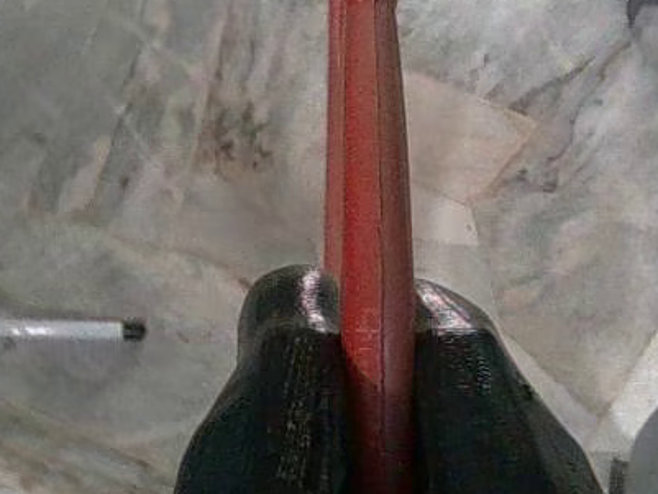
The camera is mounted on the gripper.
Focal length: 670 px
(1) Note to self: check how much farther point x=173, y=30 is from the camera than point x=632, y=248.
Solution: About 0.456 meters
(2) Note to self: check how much farther point x=468, y=63 is from the camera than point x=373, y=402.
Solution: About 1.090 meters
(3) Note to self: check how much farther point x=164, y=36 is from the camera than point x=202, y=153.
Solution: About 0.212 meters
(4) Work out how far point x=202, y=153 is from point x=164, y=36.
Solution: About 0.358 meters
(5) What's the spatial distance between point x=632, y=248 and point x=373, y=402?
Solution: About 0.927 meters
